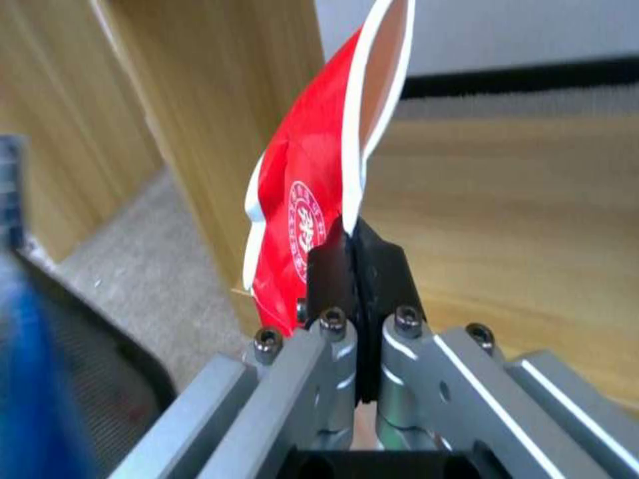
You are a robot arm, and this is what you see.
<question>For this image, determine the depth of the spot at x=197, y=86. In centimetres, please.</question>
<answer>Maybe 38.9 centimetres.</answer>
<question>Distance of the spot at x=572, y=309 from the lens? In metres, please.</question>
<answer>About 0.346 metres from the camera.</answer>
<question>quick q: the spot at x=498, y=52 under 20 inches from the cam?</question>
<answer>No.</answer>
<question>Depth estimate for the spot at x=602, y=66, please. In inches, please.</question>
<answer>It's about 27.6 inches away.</answer>
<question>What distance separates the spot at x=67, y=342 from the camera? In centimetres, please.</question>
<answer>Its depth is about 17.5 centimetres.</answer>
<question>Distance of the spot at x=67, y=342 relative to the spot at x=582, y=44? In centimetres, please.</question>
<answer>They're about 95.0 centimetres apart.</answer>
